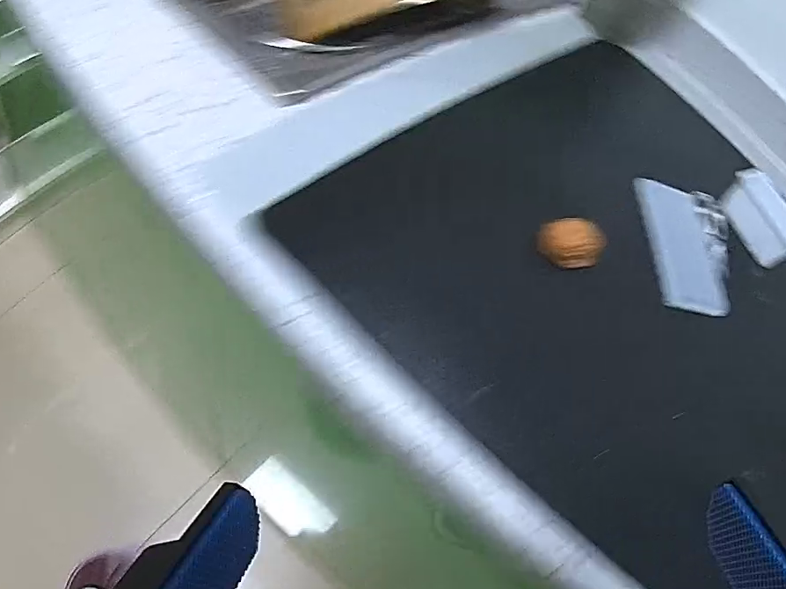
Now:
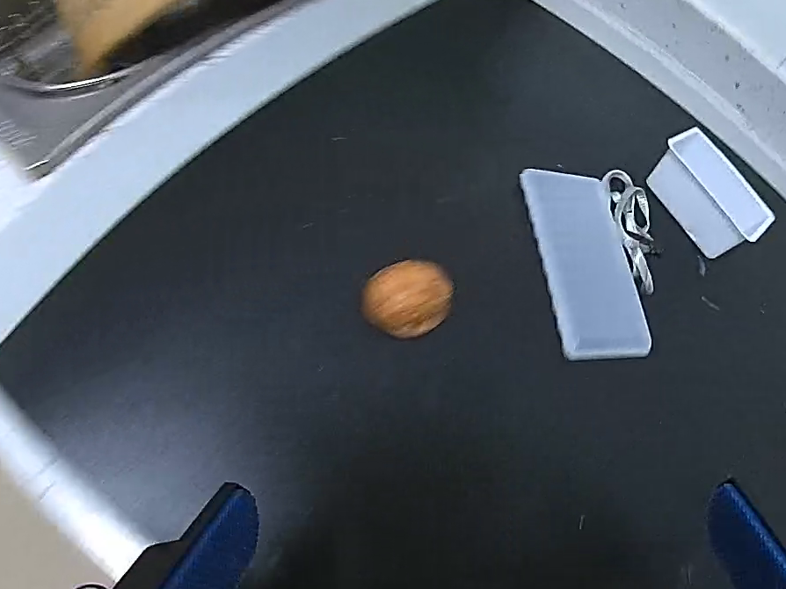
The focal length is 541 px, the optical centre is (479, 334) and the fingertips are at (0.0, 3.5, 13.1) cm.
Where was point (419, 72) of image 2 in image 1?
[566, 99]
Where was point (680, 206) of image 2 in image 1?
[743, 224]
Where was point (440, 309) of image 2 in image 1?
[598, 252]
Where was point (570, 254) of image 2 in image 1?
[670, 238]
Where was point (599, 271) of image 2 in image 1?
[689, 254]
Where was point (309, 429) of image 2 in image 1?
[500, 319]
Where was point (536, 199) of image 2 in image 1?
[645, 199]
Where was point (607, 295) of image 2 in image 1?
[694, 271]
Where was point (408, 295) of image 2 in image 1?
[574, 238]
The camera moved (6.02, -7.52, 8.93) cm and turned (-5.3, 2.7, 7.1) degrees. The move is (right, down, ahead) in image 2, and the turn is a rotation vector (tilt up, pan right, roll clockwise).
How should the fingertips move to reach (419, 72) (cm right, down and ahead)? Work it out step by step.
Same point in image 1: (566, 99)
Lens distortion: too large to triangulate
Depth ≈ 29.7 cm
Right of the camera ≈ -3.6 cm
Down from the camera ≈ -15.8 cm
Offset = (right, down, depth) - fingertips = (-3.6, -15.8, 29.7) - (0.0, 3.5, 13.1) = (-3.6, -19.3, 16.6) cm
Between the fingers? no
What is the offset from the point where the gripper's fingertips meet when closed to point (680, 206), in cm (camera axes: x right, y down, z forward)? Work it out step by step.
Same point in image 1: (743, 224)
Lens distortion: too large to triangulate
Depth ≈ 31.6 cm
Right of the camera ≈ 12.6 cm
Down from the camera ≈ -8.1 cm
Offset = (right, down, depth) - fingertips = (12.6, -8.1, 31.6) - (0.0, 3.5, 13.1) = (12.6, -11.6, 18.5) cm
Between the fingers? no
